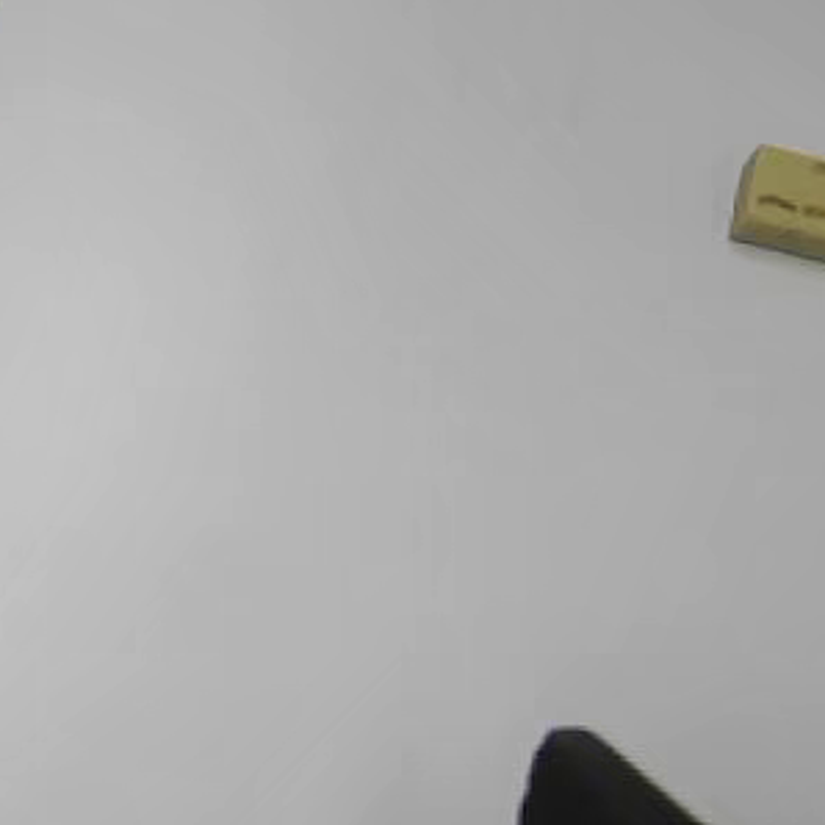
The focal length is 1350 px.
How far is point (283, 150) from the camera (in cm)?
34.0
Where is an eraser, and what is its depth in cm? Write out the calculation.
Location: (807, 206)
Edge pixels: (799, 252), (821, 158)
Span in the image = sqrt((821 - 799)**2 + (252 - 158)**2) = 97 px
Actual span ~ 2.3 cm
Distance = focal length * actual span / span in the image = 1350 * 2.3 / 97 = 32.0 cm
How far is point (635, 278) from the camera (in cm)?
33.2
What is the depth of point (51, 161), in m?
0.339
